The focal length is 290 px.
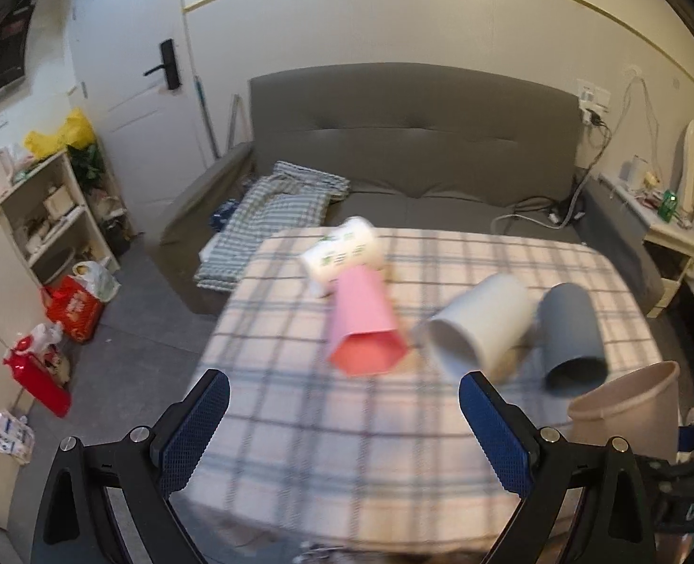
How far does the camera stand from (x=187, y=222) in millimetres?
737

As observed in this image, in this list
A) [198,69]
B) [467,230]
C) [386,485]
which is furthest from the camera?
[198,69]

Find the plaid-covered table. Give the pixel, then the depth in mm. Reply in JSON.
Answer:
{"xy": [354, 422], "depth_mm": 227}

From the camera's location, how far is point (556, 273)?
34.3 cm

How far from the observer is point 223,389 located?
98mm

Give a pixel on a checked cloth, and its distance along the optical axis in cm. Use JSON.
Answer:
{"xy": [269, 214], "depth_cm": 78.6}

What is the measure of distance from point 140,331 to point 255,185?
784 millimetres

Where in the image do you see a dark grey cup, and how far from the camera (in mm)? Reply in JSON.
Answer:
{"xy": [570, 330], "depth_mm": 202}

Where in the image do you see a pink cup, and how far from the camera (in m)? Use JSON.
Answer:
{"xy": [361, 327], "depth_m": 0.226}

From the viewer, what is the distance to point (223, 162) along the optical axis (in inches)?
35.86

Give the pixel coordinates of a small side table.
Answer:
(662,233)

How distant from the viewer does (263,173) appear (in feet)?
3.32

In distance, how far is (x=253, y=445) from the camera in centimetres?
21.3

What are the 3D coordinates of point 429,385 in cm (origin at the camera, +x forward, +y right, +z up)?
(24.8, 7.6, -9.4)

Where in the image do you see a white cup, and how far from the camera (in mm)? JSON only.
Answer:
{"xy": [480, 330], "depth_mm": 208}

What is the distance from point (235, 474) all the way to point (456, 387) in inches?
8.31

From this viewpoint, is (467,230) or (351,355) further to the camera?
(467,230)

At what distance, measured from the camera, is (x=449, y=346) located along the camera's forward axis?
0.842ft

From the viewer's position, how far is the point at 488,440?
78 millimetres

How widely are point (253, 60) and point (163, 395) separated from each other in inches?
49.01

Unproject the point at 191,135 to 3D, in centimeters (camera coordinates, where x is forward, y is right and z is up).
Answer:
(107.9, -70.6, 67.8)

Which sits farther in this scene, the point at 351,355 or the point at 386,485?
the point at 351,355

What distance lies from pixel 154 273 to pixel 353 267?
1.39 metres
